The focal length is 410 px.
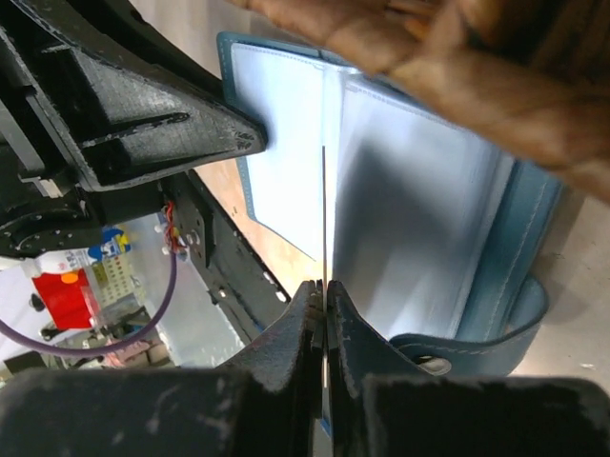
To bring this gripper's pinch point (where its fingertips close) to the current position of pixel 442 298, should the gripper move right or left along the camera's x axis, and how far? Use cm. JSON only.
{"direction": "right", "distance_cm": 4.0}

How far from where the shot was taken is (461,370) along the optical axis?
111 millimetres

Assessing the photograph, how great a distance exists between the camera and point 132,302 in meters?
0.894

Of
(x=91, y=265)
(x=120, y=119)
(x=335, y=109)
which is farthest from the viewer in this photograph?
(x=91, y=265)

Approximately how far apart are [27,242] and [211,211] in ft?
0.455

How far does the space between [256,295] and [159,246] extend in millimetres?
285

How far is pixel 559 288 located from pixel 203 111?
5.95 inches

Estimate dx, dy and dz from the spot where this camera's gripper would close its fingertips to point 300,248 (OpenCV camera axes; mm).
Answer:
(-9, -10, 77)

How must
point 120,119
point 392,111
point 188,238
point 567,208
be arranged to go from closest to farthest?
point 567,208
point 392,111
point 120,119
point 188,238

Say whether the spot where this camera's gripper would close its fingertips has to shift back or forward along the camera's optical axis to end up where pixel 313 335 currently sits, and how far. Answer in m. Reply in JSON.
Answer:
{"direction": "back", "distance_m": 0.054}

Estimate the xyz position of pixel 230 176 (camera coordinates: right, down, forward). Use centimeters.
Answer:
(-5.1, -3.6, 28.9)

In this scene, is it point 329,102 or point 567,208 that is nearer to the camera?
point 567,208

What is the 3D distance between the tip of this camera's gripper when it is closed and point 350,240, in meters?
0.032

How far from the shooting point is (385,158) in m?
0.140

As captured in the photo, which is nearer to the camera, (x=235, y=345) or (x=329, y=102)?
(x=329, y=102)

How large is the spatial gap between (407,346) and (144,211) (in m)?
0.340

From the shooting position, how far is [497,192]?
0.356 ft

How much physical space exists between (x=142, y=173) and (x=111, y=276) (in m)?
0.703

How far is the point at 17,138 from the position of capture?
0.182 m

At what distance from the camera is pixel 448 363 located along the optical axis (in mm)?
108

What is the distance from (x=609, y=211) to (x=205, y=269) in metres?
0.344

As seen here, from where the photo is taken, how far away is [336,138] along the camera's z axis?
160 mm

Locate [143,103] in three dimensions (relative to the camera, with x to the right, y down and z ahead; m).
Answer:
(-0.069, -0.054, 0.181)

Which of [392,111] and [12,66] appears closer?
[392,111]

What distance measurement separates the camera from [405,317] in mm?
159

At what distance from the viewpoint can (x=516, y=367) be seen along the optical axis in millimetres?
132

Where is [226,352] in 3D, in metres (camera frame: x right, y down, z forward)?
(-0.082, 0.132, 0.441)
